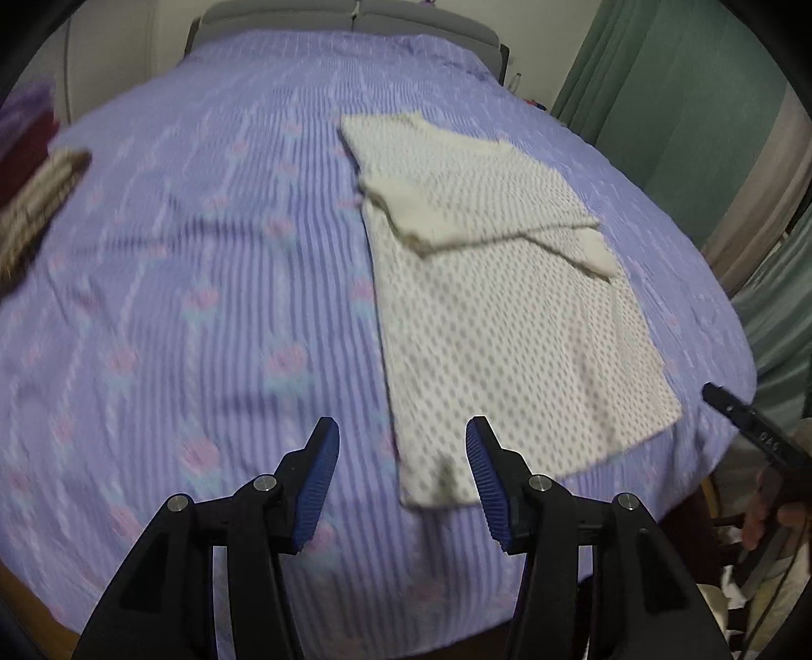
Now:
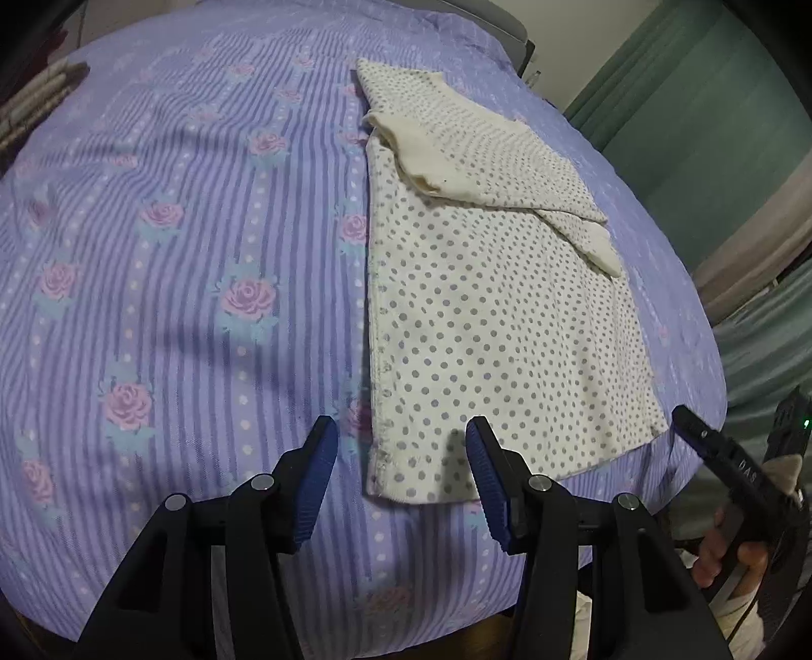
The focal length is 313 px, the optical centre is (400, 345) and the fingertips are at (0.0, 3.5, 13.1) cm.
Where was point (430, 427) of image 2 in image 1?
[445, 444]
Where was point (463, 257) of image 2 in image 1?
[458, 297]
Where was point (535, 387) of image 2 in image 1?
[535, 398]
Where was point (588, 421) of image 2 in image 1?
[593, 421]
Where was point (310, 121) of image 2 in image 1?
[309, 192]
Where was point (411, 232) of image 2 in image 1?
[411, 283]
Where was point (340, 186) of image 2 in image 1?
[345, 253]
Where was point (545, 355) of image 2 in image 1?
[543, 368]
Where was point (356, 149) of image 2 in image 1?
[353, 213]
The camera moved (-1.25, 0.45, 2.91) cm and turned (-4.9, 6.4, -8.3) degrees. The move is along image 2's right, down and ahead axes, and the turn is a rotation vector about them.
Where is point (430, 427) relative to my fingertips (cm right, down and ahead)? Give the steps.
Same point in image 1: (445, 444)
Lens distortion: small
Corrected for the turn = (445, 444) rotated by (4.9, -6.4, 8.3) degrees = (397, 417)
Disparity in x = 397 - 430 = -33 px
Pixels from centre = 397 - 400 = -3 px
Depth = (focal length · move right - pixels from centre · move ahead) / disparity = (313 · (-1.25) - (-3) · 2.91) / (-33) = (-391.25 - (-8.73)) / (-33) = -382.52 / (-33) = 11.6 cm
Right of the camera = (x - centre x) · depth / focal length = (430 - 400) · 11.6 / 313 = 1.1 cm
Down from the camera = (y - centre y) · depth / focal length = (427 - 345) · 11.6 / 313 = 3.0 cm
Offset = (right, down, depth) - fingertips = (1.1, 3.0, 11.6) - (0.0, 3.5, 13.1) = (1.1, -0.5, -1.5) cm
Between the fingers? yes
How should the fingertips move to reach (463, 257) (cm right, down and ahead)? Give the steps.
Same point in image 1: (458, 297)
Lens distortion: small
Corrected for the turn = (458, 297) rotated by (4.9, -6.4, 8.3) degrees = (431, 277)
Disparity in x = 431 - 463 = -32 px
Pixels from centre = 431 - 400 = 31 px
Depth = (focal length · move right - pixels from centre · move ahead) / disparity = (313 · (-1.25) - 31 · 2.91) / (-32) = (-391.25 - 90.21) / (-32) = -481.46 / (-32) = 15.0 cm
Right of the camera ≈ 3.1 cm
Down from the camera ≈ -4.4 cm
Offset = (right, down, depth) - fingertips = (3.1, -4.4, 15.0) - (0.0, 3.5, 13.1) = (3.1, -7.9, 1.9) cm
Between the fingers? no
